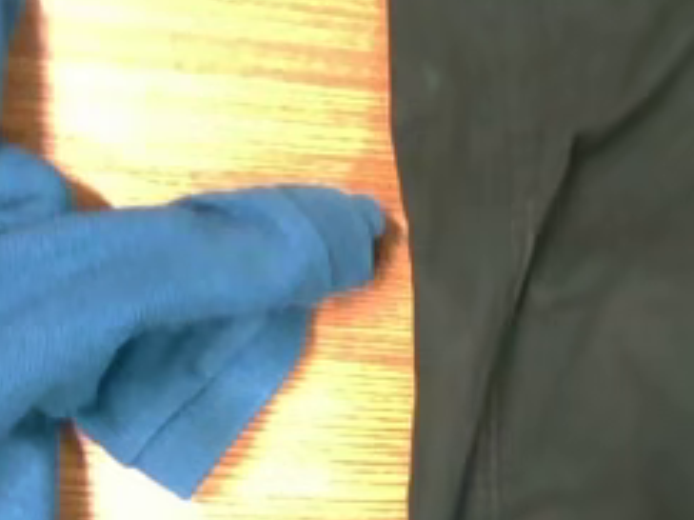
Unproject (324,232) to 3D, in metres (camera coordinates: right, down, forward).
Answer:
(-0.006, -0.008, 0.292)

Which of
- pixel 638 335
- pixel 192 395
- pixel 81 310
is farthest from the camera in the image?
pixel 638 335

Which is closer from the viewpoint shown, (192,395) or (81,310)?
(81,310)

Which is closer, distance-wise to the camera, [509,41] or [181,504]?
[181,504]

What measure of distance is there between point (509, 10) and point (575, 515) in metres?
0.18

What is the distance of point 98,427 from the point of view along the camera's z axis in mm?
290

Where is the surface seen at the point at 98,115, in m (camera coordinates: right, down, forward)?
(-0.075, -0.045, 0.322)

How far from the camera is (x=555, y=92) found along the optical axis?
0.34 metres

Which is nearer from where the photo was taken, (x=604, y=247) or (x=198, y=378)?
(x=198, y=378)

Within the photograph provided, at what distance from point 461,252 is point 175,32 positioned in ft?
0.38

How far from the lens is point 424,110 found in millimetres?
331

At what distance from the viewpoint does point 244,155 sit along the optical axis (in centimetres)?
32.3

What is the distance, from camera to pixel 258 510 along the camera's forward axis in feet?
0.99

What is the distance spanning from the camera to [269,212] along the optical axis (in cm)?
28.6

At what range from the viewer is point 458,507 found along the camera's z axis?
0.30 meters

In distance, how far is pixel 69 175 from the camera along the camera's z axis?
317 mm

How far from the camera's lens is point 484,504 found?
306 millimetres

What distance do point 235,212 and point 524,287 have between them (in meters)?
0.10

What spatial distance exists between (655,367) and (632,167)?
0.245 ft

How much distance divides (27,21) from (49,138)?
0.125 ft

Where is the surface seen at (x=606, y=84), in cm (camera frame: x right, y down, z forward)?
(9.6, -6.6, 34.0)

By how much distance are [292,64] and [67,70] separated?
69 millimetres

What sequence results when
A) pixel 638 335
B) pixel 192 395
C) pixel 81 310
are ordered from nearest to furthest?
pixel 81 310 → pixel 192 395 → pixel 638 335
